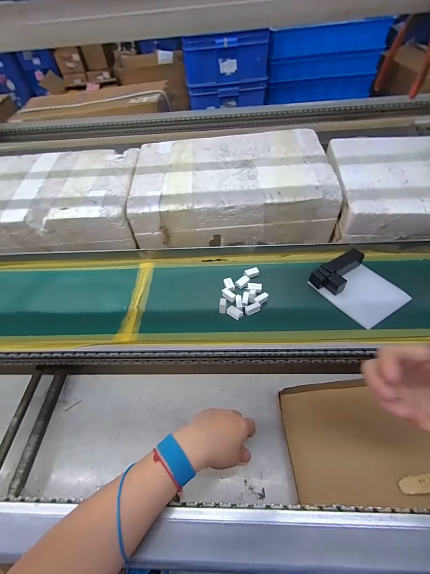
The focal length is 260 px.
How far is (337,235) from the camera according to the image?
59.6 cm

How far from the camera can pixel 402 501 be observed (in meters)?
0.371

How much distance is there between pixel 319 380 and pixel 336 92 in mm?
2007

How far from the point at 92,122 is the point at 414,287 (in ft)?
4.211

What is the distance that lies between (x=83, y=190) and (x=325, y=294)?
1.865 ft

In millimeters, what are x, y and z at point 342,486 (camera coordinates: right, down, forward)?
(189, 295, 392)

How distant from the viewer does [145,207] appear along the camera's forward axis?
1.840 ft

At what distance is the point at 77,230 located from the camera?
59.2cm

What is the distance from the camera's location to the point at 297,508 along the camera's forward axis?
11.58 inches

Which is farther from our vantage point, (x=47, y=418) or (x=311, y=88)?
(x=311, y=88)

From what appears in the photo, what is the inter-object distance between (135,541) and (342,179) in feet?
2.243

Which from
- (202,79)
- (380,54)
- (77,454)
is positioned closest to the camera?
(77,454)

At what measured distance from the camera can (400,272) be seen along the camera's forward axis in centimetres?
65.6

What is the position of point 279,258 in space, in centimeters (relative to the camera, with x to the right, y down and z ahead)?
(12.8, -5.6, 52.6)

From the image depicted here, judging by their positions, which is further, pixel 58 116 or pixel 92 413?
pixel 58 116

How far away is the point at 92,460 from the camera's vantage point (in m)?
0.427

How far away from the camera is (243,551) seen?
10.62 inches

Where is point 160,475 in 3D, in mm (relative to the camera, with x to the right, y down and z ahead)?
(-57, 195, 274)

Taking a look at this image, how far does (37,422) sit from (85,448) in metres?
0.090

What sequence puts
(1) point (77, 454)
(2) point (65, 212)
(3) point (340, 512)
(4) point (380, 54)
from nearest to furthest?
(3) point (340, 512) → (1) point (77, 454) → (2) point (65, 212) → (4) point (380, 54)

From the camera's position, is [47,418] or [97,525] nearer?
[97,525]

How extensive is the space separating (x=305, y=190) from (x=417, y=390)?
412 mm

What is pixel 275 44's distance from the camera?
1478 mm
